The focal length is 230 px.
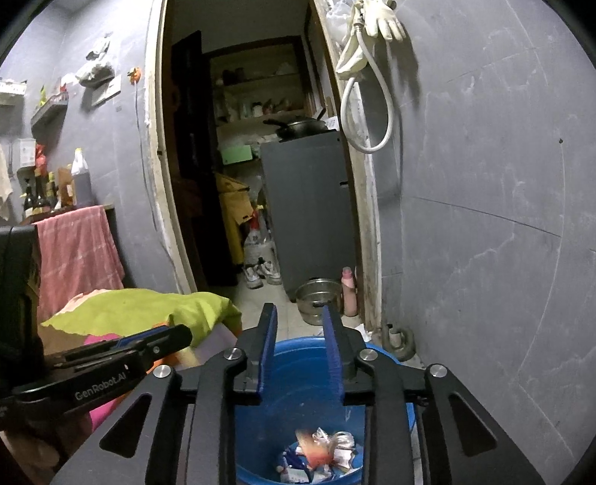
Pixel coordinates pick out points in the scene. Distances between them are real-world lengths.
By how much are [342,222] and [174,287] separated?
82.9 centimetres

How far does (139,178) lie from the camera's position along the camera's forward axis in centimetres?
68.1

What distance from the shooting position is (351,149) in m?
0.748

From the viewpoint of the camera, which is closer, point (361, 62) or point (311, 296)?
point (361, 62)

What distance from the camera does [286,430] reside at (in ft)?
1.178

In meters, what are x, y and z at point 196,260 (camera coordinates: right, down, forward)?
(-0.421, 0.072, 0.898)

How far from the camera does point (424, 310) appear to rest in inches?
26.33

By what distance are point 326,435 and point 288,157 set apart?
1062mm

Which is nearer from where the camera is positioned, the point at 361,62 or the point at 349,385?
the point at 349,385

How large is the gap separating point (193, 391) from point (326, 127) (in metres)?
1.438

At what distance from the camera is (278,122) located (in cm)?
113.8

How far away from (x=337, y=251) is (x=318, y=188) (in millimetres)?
332

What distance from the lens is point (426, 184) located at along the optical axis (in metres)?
0.567

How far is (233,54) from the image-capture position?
1605mm

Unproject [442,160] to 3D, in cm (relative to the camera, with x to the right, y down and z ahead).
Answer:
(35.4, -20.4, 47.0)

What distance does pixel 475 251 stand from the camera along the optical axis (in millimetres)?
406

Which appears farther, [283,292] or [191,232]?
[283,292]

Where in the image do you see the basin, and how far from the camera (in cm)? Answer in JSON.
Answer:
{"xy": [309, 394], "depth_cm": 36.5}
